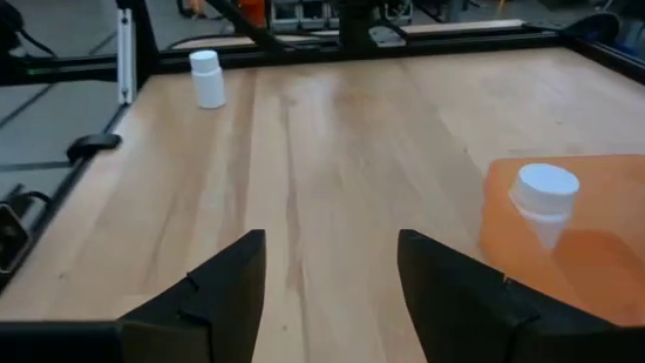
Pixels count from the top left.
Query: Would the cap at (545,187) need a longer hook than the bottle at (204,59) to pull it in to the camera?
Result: no
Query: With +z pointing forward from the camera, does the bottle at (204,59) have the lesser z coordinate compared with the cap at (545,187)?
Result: no
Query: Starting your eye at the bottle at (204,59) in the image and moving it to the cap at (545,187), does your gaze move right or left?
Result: right
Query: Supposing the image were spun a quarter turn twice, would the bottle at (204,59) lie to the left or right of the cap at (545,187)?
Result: right
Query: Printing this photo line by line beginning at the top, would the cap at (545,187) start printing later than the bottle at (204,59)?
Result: yes
